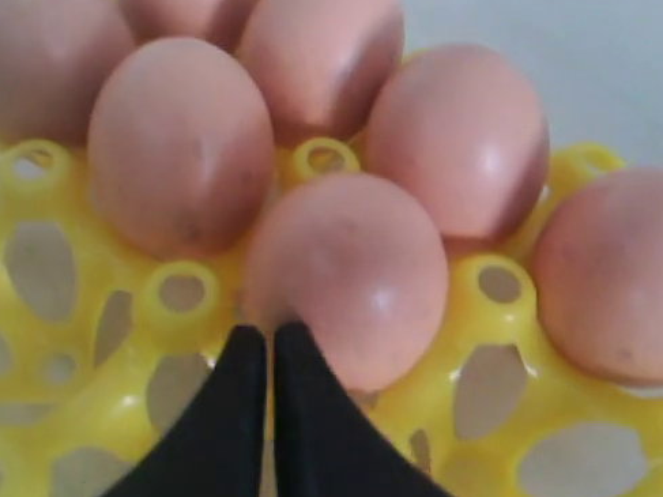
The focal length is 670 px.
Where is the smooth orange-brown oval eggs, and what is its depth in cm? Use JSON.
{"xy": [343, 278], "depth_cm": 12.7}
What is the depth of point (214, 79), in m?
0.148
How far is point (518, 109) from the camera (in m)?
0.149
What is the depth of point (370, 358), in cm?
12.8
